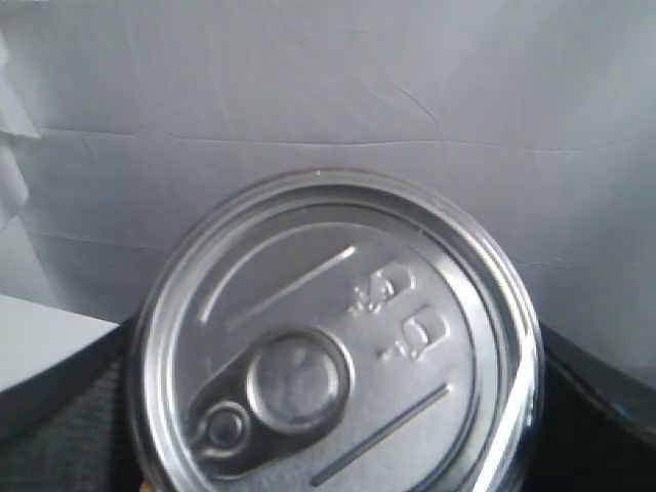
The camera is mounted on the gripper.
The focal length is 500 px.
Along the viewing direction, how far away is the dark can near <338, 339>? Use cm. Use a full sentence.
The range from the camera to the dark can near <338, 339> is 9.7 centimetres.

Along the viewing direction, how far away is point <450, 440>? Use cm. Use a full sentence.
The range from the camera to point <450, 440> is 9.3 centimetres.

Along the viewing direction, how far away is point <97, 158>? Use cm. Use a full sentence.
The range from the camera to point <97, 158> is 101.1 centimetres.

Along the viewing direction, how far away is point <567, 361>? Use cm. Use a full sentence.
The range from the camera to point <567, 361> is 9.2 centimetres.

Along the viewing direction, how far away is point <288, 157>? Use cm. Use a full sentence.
The range from the camera to point <288, 157> is 89.3 centimetres.

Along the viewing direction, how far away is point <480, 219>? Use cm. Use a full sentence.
The range from the camera to point <480, 219> is 85.1 centimetres.

